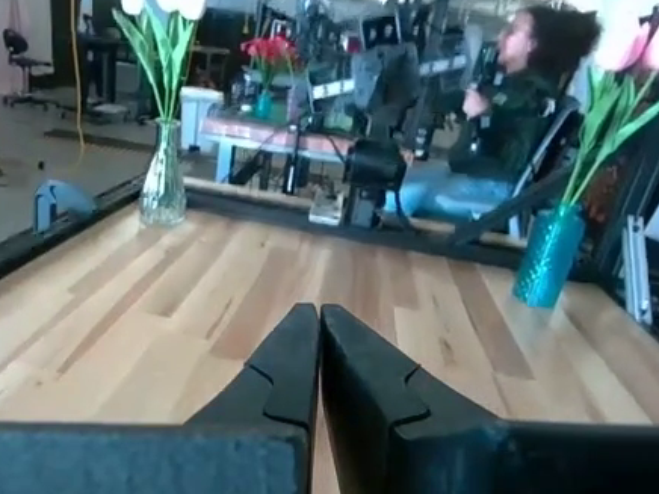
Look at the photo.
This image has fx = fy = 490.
Q: If this photo were printed on thin paper and viewed through the back against a light, would the blue vase at (556, 231) appear to the right or left of the teal vase at (265, 101)?
[A] left [B] right
A: [A]
Q: Tearing strips off a print of this image starting at its top, which of the teal vase at (265, 101) or the blue vase at (556, 231) is torn away first?
[A] the teal vase [B] the blue vase
A: [A]
Q: Would the blue vase at (556, 231) need a longer hook than the teal vase at (265, 101) to pull it in to the camera?
[A] yes [B] no
A: [B]
Q: If the image is covered over from the bottom upward, is the blue vase at (556, 231) hidden before the teal vase at (265, 101)?
[A] no [B] yes
A: [B]
Q: If the blue vase at (556, 231) should be pushed toward the teal vase at (265, 101), do the fingers go on its right or left side in the camera image?
[A] left [B] right
A: [B]
